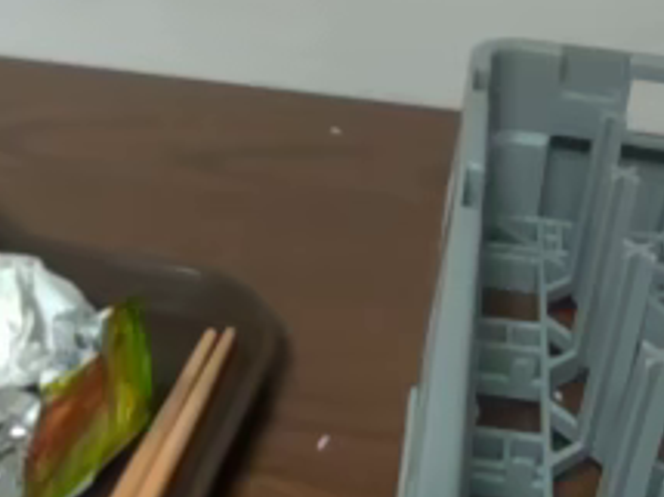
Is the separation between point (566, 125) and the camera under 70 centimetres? Yes.
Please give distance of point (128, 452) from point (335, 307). Roughly 11.7 centimetres.
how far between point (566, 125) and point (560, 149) Roughly 1.4 centimetres.
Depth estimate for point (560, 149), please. Roughly 44.1 centimetres.
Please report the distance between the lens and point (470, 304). Roughly 25.1 centimetres.
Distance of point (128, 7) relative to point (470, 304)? Roughly 42.2 centimetres.
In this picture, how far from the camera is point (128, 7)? Roughly 61.1 centimetres.
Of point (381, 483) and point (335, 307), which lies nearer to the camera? Point (381, 483).
